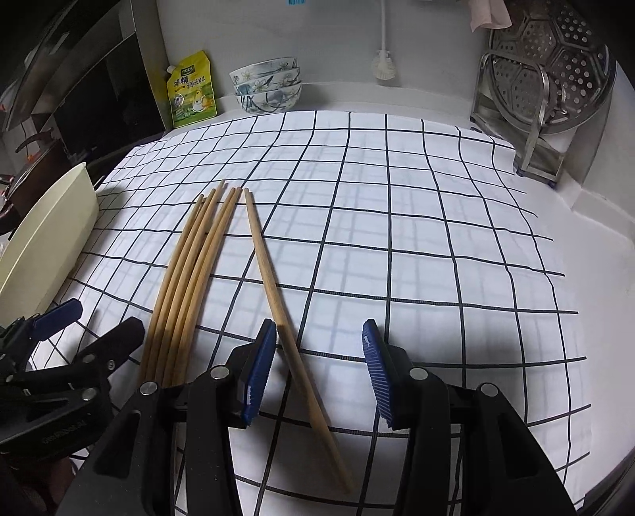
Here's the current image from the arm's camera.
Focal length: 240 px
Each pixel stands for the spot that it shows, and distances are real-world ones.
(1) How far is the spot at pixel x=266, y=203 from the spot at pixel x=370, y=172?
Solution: 4.1 inches.
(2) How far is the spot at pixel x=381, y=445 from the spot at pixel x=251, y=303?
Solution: 4.3 inches.
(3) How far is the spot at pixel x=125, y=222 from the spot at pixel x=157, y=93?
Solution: 15.2 inches.
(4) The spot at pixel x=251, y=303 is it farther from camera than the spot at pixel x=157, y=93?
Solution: No.
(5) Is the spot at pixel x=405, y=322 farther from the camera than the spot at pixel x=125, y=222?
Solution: No.
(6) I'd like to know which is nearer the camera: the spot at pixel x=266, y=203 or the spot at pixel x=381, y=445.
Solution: The spot at pixel x=381, y=445.
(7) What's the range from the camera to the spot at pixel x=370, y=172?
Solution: 8.7 inches.
